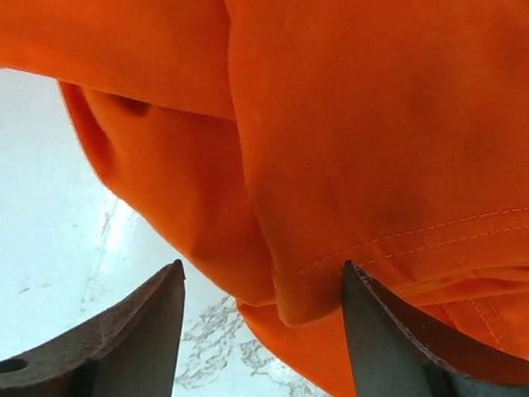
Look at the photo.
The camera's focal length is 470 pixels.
### I want to know the distance between the gripper fingertips and the orange cloth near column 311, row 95. Tell me briefly.
I'd put it at 0.058 metres.

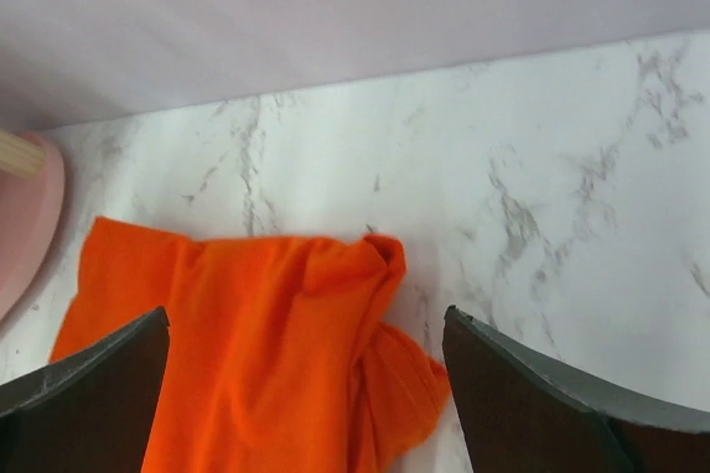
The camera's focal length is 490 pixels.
### I want to know the distance between the gripper fingertips and the orange cloth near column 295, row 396. Tell me briefly.
I'd put it at 0.055 metres.

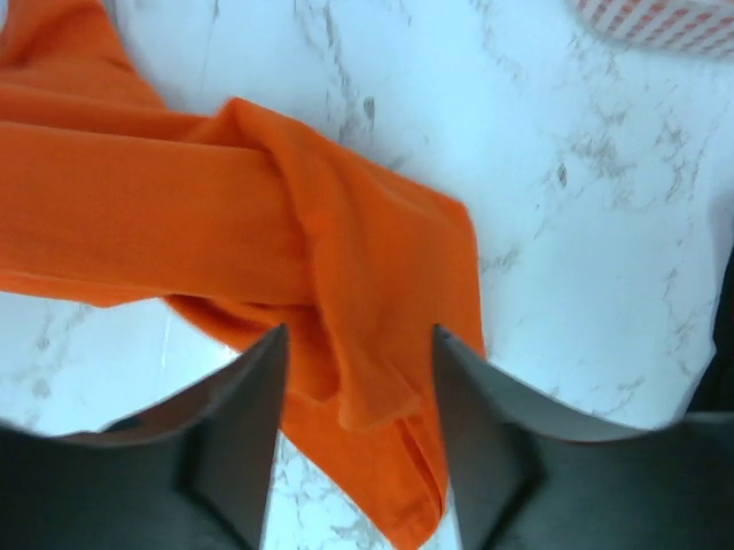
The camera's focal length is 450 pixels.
### I want to know the distance between the gripper fingertips and the orange cloth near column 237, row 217. Tell me briefly.
I'd put it at 0.124 metres.

